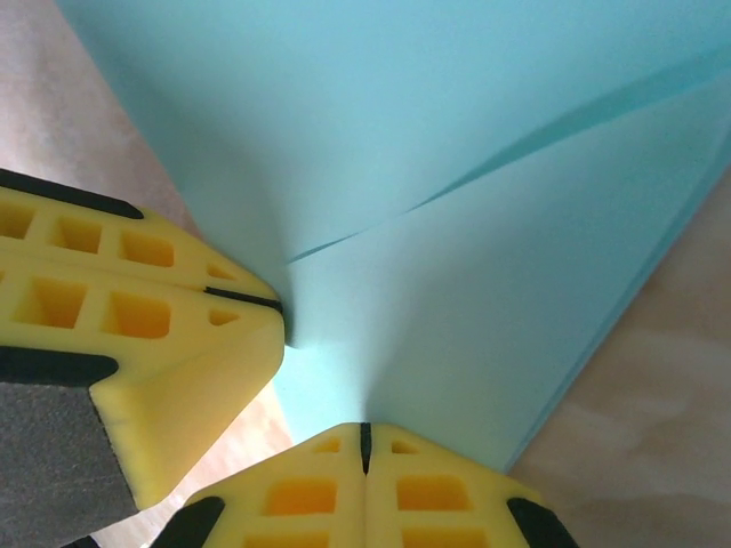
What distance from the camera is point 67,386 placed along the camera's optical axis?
5.8 centimetres

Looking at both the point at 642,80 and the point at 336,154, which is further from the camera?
the point at 336,154

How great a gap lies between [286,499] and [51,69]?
12.7 cm

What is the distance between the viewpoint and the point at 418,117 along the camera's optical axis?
0.063 m

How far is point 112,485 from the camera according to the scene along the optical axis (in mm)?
72

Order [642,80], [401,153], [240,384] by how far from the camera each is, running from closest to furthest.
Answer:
[642,80], [401,153], [240,384]

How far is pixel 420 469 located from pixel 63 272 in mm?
66

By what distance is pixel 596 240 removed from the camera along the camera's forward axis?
54mm

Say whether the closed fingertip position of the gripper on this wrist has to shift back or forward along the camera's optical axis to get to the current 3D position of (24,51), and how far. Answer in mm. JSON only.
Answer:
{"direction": "forward", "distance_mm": 33}

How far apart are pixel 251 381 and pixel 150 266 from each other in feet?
0.098

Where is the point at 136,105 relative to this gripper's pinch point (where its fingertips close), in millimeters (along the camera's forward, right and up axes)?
(10, -54, 75)

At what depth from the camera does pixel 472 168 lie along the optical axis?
2.41 inches

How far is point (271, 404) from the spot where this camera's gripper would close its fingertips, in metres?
0.034

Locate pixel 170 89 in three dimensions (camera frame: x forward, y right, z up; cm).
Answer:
(9.3, -4.1, 4.0)

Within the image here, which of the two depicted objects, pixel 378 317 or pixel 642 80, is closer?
pixel 642 80

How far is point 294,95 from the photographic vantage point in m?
0.075

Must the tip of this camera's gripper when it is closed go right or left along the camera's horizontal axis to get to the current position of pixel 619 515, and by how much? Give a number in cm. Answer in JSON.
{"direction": "right", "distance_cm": 3.7}

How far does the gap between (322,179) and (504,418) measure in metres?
0.050

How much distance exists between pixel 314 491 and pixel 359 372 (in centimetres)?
2.5

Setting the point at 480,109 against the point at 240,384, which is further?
the point at 240,384

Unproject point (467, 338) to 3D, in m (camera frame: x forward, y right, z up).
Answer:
(0.071, 0.016, -0.009)

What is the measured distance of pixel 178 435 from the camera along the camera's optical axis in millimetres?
76

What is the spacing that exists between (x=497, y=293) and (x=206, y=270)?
0.058 metres

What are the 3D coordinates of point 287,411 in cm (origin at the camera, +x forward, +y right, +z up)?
(11.1, -1.9, -3.3)

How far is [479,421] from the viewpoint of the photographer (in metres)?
0.076

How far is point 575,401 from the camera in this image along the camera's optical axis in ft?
0.210

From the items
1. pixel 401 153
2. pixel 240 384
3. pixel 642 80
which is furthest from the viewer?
pixel 240 384
